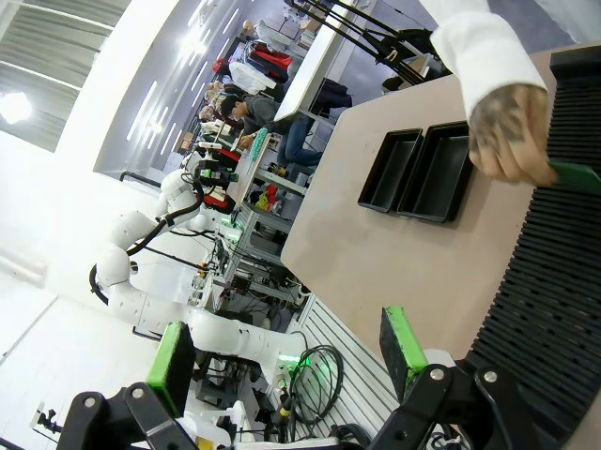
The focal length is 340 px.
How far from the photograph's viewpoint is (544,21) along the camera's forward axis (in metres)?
1.432

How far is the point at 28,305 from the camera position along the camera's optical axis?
3.124 meters

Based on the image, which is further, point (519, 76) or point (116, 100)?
point (116, 100)

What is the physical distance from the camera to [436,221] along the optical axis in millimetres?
520

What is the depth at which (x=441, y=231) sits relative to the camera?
53.9cm

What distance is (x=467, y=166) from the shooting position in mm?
503

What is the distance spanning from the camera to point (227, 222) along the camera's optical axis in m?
3.170

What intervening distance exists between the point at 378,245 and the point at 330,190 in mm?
369

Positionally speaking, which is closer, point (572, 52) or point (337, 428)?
point (572, 52)

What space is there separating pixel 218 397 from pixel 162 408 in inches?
158.33

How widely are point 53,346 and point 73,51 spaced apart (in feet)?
11.675

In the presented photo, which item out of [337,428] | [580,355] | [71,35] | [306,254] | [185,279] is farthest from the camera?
[71,35]

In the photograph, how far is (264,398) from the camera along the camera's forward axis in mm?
1129

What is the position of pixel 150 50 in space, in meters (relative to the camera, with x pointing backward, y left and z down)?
(-3.627, 1.944, -2.331)

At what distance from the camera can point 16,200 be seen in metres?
3.314

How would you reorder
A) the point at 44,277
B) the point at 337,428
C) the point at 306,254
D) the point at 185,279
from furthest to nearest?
the point at 44,277 → the point at 185,279 → the point at 306,254 → the point at 337,428

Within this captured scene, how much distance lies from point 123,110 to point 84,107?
21.55 inches

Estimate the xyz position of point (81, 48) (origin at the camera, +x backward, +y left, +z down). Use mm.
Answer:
(-3198, 2793, -2321)

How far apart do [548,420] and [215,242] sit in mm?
2922

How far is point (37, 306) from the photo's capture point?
3223 millimetres

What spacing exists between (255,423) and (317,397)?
35.0 centimetres

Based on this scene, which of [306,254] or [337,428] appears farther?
[306,254]

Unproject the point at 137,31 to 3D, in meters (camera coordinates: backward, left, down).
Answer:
(-3.381, 2.060, -2.507)
